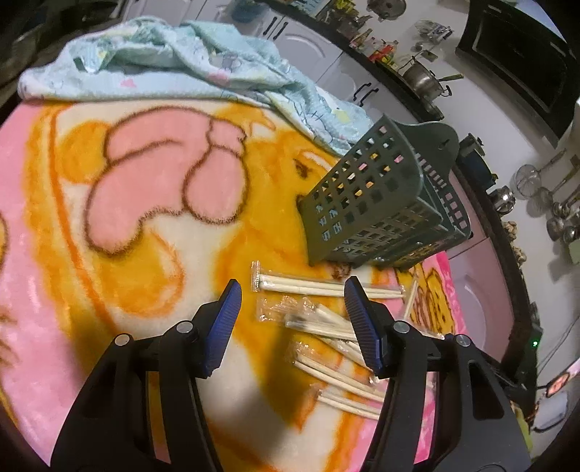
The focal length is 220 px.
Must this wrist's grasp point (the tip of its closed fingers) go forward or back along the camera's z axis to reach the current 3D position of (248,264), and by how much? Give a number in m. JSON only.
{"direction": "forward", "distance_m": 0.028}

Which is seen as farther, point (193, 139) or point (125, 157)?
point (193, 139)

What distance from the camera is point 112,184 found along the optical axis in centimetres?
12.0

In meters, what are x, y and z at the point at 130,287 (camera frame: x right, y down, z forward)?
(-0.093, 0.033, 0.103)

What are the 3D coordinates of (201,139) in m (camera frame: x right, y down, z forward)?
(-0.084, -0.087, 0.189)

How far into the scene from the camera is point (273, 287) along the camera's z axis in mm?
154

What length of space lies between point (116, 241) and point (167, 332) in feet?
0.26

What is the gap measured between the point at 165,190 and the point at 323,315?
155 mm

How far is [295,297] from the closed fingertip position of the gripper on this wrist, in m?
0.04

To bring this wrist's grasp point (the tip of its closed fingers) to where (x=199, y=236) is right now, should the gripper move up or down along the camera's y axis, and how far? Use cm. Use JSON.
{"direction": "up", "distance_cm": 3.1}

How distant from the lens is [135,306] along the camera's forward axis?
0.10 meters

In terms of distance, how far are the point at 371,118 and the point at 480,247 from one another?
2.167 ft

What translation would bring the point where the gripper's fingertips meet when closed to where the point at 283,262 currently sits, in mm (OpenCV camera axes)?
(-5, -10, 46)

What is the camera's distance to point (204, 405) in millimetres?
92

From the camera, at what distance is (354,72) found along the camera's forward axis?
89.9cm

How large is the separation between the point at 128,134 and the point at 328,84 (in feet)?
4.07

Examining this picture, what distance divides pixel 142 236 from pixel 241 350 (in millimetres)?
96

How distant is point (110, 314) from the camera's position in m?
0.09

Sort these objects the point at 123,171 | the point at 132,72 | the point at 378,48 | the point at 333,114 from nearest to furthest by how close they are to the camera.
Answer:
the point at 123,171
the point at 132,72
the point at 333,114
the point at 378,48

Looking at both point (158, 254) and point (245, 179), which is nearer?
point (158, 254)

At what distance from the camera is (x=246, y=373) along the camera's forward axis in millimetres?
117

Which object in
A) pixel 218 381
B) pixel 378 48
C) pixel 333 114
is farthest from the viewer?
pixel 378 48

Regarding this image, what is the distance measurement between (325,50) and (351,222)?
4.267 ft

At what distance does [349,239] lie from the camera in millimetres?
176

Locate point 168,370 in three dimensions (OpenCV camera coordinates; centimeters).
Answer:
(-3.8, 4.3, 5.2)

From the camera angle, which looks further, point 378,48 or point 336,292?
point 378,48

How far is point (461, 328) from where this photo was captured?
0.35 metres
